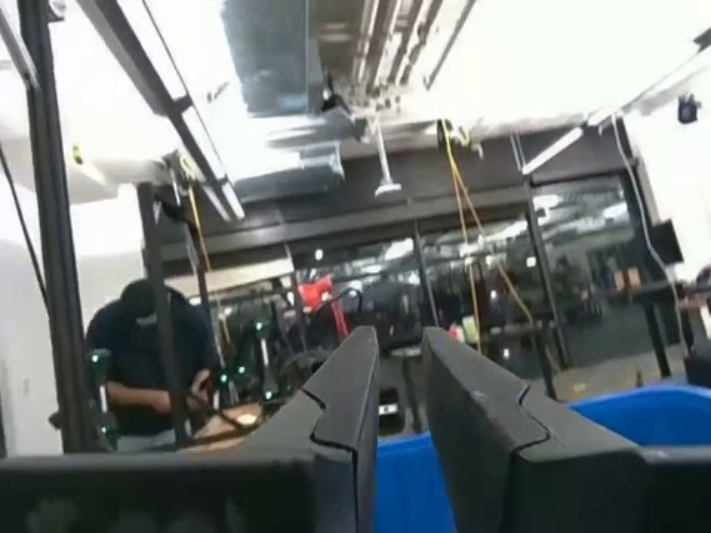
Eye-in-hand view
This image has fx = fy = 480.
Estimate the camera's range to the spot at pixel (x=495, y=45). I need it in metres. Leave out the unit.
3.60
From this vantage point, how far off is the spot at pixel (x=17, y=131) (metres)? Leave out the unit.
3.39
For this image, determine the depth of the spot at pixel (x=396, y=57). I need it in metres. Leave out the unit.
3.62
i need the depth for the spot at pixel (x=320, y=123)
I need it in metres. Leave out the unit.
4.00
Is it the case that the spot at pixel (x=366, y=86) is closer to the camera than the spot at pixel (x=113, y=193)? Answer yes or no.
Yes
